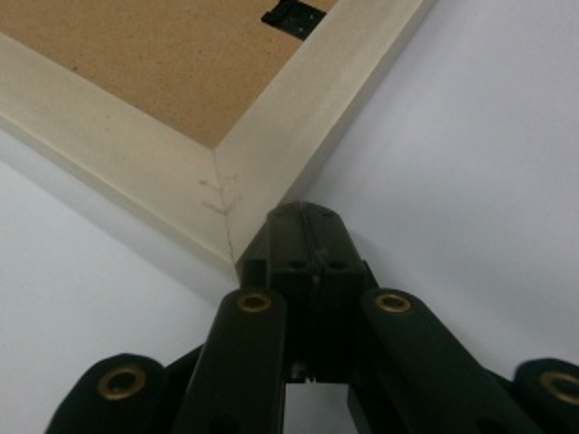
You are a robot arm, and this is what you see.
Operator: Compare the depth of pixel (x=125, y=262) and the small black clip at (x=294, y=15). Which is farther?
Robot: small black clip at (x=294, y=15)
Operator: From the camera, how far is pixel (x=422, y=151) in mm?
Robot: 131
Operator: Tell me whether pixel (x=109, y=305) is closer to the camera than pixel (x=433, y=111).
Robot: Yes
Operator: What depth does the camera see pixel (x=331, y=399) at in mm?
Robot: 83
Operator: Along the viewing direction, how far away is pixel (x=563, y=181) in mm?
Robot: 128
Operator: Please tell me the depth of pixel (x=324, y=421) as seen from the camera. Give it in mm.
Robot: 85
